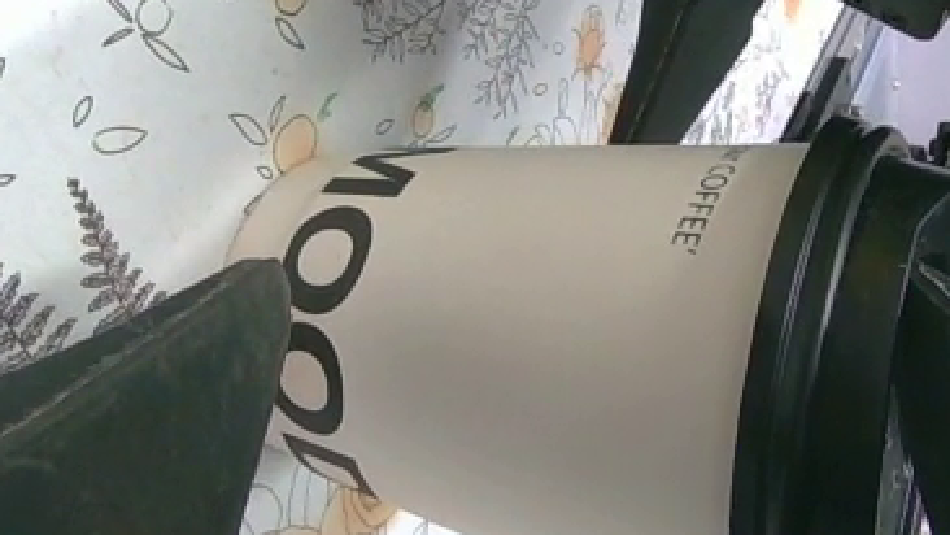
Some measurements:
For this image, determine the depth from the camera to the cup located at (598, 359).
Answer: 15.4 cm
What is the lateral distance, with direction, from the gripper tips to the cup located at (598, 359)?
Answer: 0.2 cm right
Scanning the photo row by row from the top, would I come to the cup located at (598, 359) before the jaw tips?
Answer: no
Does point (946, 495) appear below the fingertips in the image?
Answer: yes
